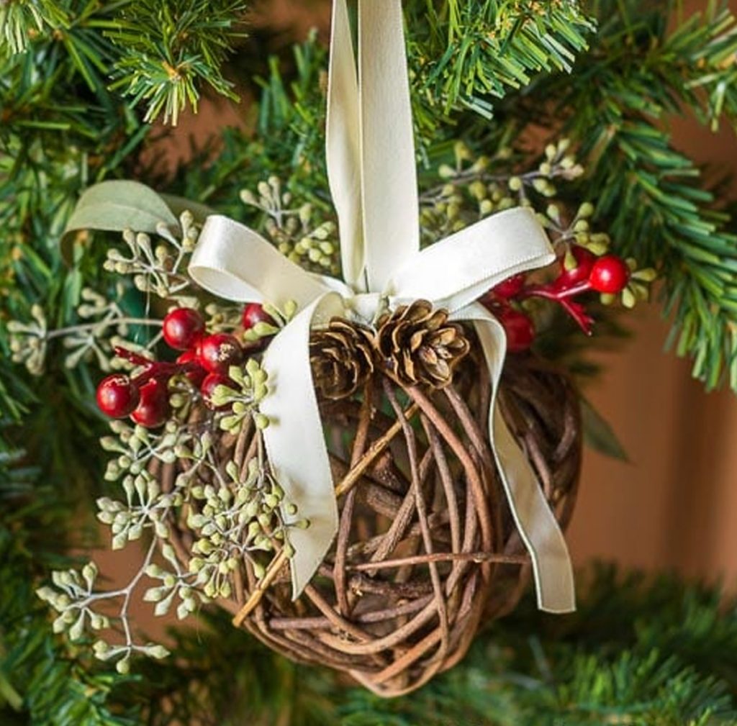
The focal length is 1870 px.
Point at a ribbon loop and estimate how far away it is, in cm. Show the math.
Position in the image: (473, 260)
Endpoints: (391, 294), (543, 232)
Apparent size = sqrt((543 - 391)**2 + (294 - 232)**2) = 164 px
Real size ~ 4.2 cm
Depth = focal length * real size / apparent size = 1870 * 4.2 / 164 = 47.9 cm
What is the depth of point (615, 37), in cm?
54.6
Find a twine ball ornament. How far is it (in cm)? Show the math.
Position in the image: (407, 501)
Endpoints: (331, 666), (478, 345)
Apparent size = sqrt((478 - 331)**2 + (666 - 345)**2) = 353 px
Real size ~ 9.3 cm
Depth = focal length * real size / apparent size = 1870 * 9.3 / 353 = 49.3 cm
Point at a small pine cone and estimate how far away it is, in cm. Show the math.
Position in the image: (422, 344)
Endpoints: (381, 319), (455, 367)
Apparent size = sqrt((455 - 381)**2 + (367 - 319)**2) = 88 px
Real size ~ 2.2 cm
Depth = focal length * real size / apparent size = 1870 * 2.2 / 88 = 46.8 cm
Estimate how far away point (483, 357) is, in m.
0.504
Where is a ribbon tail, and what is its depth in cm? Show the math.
Position in the image: (525, 486)
Endpoints: (474, 304), (561, 611)
Apparent size = sqrt((561 - 474)**2 + (611 - 304)**2) = 319 px
Real size ~ 8.6 cm
Depth = focal length * real size / apparent size = 1870 * 8.6 / 319 = 50.4 cm
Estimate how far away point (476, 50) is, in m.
0.475
